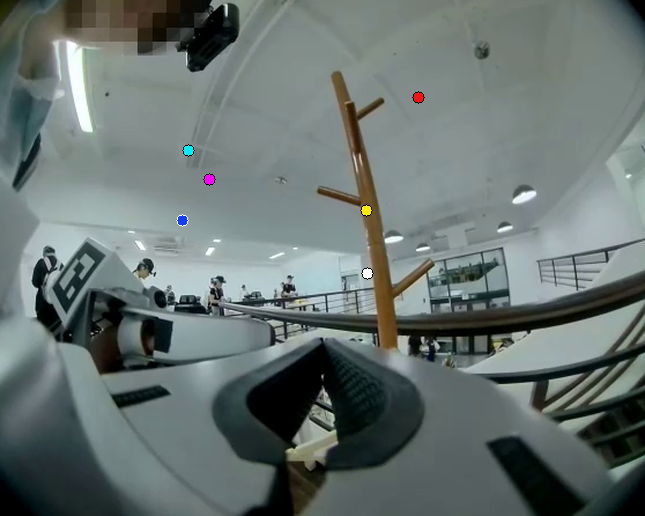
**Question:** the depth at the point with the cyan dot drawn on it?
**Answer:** 6.8 feet

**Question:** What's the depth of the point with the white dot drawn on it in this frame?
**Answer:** 18.4 feet

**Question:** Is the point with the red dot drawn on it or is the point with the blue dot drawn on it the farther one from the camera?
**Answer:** The point with the blue dot drawn on it

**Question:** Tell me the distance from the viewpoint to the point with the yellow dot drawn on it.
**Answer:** 1.0 feet

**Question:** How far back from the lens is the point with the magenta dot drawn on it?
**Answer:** 9.0 feet

